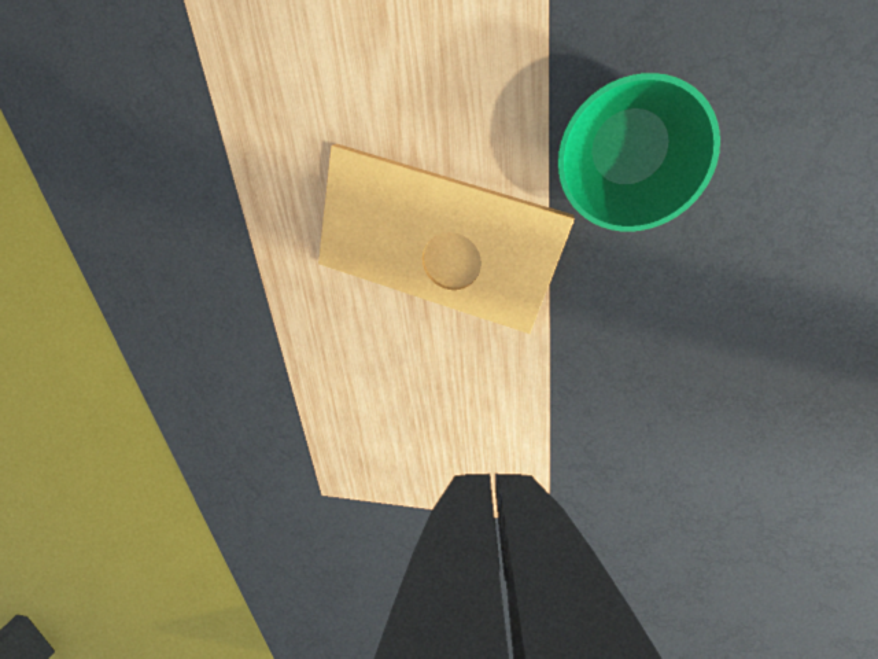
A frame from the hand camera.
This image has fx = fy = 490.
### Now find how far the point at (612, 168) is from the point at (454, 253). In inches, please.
5

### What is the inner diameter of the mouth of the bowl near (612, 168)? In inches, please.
3

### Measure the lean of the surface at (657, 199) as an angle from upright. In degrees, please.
23

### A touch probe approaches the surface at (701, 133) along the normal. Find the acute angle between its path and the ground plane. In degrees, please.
15

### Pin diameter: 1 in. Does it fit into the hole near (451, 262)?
Yes.

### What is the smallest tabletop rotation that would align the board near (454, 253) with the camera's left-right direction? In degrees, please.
13

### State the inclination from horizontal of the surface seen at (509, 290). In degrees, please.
0

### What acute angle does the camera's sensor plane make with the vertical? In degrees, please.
59

